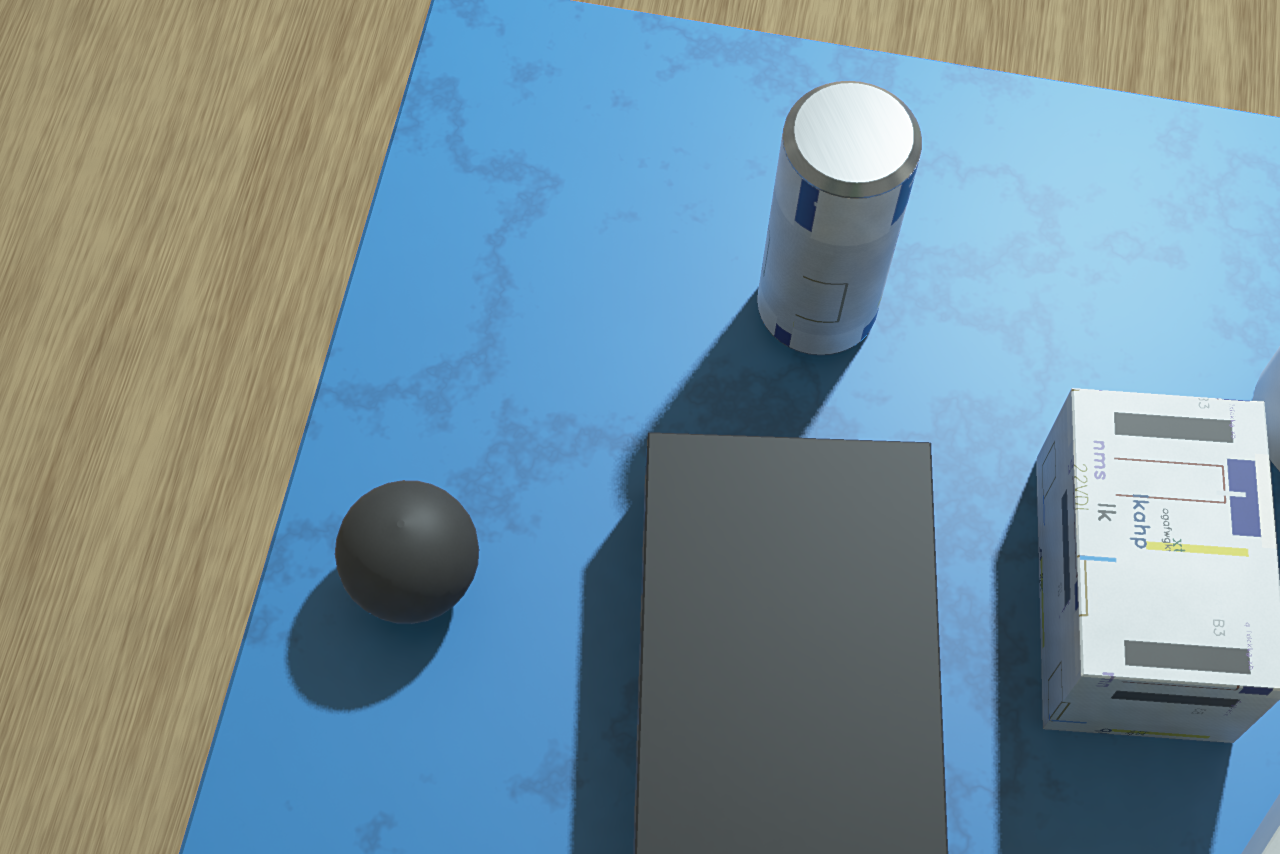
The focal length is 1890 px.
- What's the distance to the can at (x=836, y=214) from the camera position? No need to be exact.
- Somewhere near 719 millimetres.
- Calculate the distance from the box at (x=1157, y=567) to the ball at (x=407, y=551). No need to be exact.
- I'd say 284 millimetres.
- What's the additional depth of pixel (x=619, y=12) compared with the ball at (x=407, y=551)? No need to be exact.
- Pixel (x=619, y=12) sits 181 millimetres further back.
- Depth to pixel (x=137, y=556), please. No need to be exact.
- Pixel (x=137, y=556) sits about 1676 millimetres away.
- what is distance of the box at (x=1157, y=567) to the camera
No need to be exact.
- The camera is 712 millimetres from the box at (x=1157, y=567).
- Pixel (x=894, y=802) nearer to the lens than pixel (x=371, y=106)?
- Yes.
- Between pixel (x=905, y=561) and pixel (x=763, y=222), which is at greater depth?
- That's pixel (x=763, y=222).
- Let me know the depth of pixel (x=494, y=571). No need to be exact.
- 778 millimetres or so.
